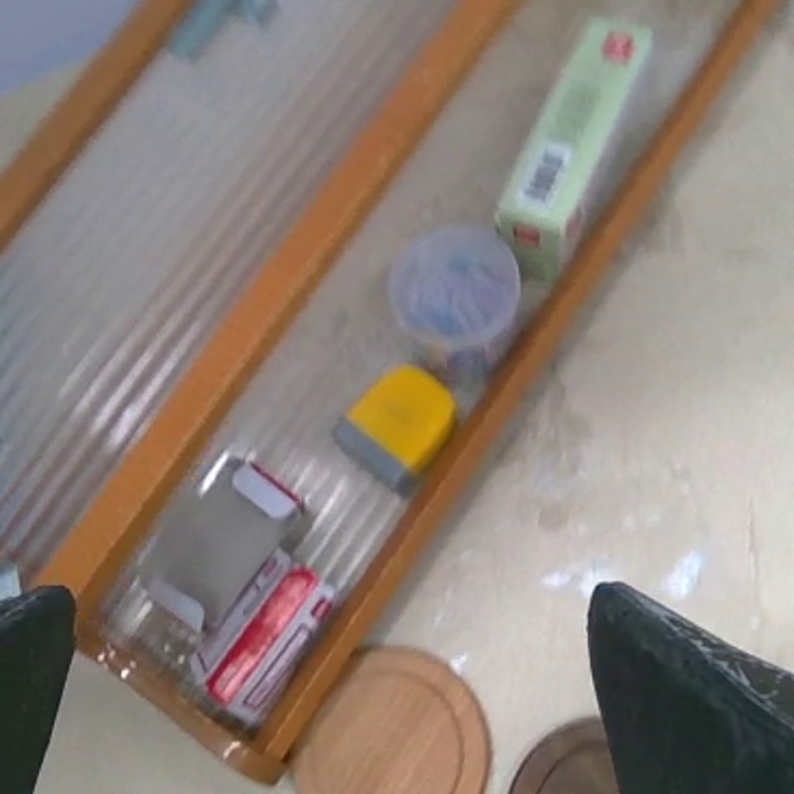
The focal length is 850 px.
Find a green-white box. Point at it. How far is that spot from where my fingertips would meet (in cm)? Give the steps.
Where the fingertips would meet: at (328, 605), depth: about 14.8 cm
Green-white box: at (545, 207), depth: about 38.1 cm
Forward = object depth - fingertip depth = 38.1 - 14.8 = 23.3 cm
Right of the fingertips: about 8.5 cm
Down from the fingertips: about -14.0 cm
Distance = sqrt(forward^2 + right^2 + down^2) = sqrt(23.3^2 + 8.5^2 + (-14.0)^2) = 28.5 cm
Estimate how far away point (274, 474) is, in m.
0.43
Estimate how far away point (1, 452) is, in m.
0.29
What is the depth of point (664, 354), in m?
0.41
